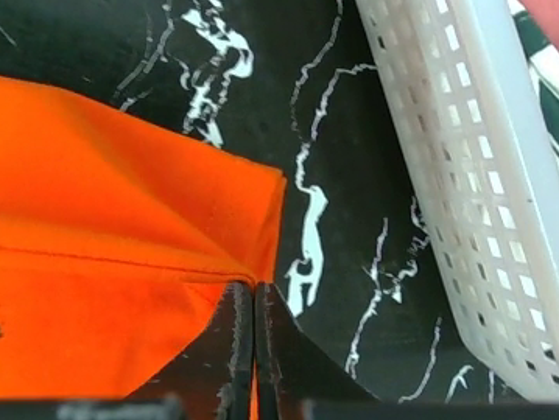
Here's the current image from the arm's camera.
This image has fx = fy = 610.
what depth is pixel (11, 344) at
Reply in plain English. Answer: The distance between the lens and pixel (11, 344) is 19.1 centimetres.
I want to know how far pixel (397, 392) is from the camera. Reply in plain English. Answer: Judging by eye, pixel (397, 392) is 24.8 centimetres from the camera.
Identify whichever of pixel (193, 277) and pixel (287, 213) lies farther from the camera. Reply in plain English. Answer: Comparing pixel (287, 213) and pixel (193, 277), the more distant object is pixel (287, 213).
